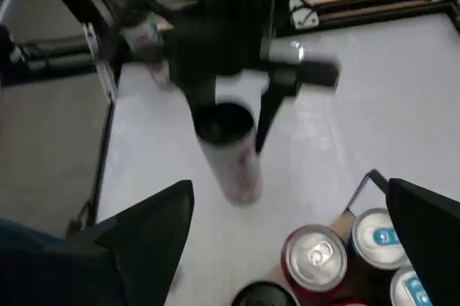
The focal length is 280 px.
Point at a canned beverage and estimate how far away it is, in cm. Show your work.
Pixel: (313, 263)
Edge pixels: (281, 261), (346, 261)
Apparent size = 346 − 281 = 65 px
Real size ≈ 5.9 cm
Depth = focal length × real size ÷ apparent size = 280 × 5.9 ÷ 65 = 25.4 cm
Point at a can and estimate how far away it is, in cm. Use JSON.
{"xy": [403, 292], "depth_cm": 22.4}
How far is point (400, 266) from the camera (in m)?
0.23
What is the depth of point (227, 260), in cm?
42.0
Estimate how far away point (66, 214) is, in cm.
138.9
